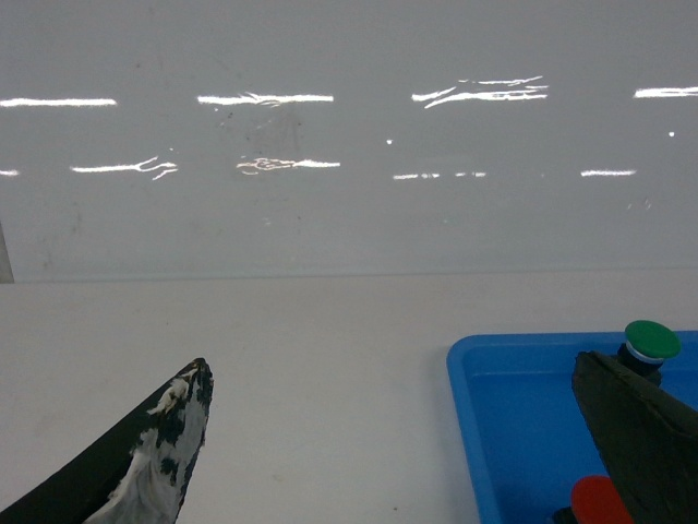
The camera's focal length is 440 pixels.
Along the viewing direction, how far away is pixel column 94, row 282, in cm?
Around 55.4 cm.
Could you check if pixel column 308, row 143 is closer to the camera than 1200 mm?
Yes.
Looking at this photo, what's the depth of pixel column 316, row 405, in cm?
Around 40.0 cm.
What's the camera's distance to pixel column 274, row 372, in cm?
Around 43.1 cm.
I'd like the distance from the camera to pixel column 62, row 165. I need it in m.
Around 0.518 m.
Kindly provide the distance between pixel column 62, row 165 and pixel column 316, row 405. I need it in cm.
Around 41.6 cm.
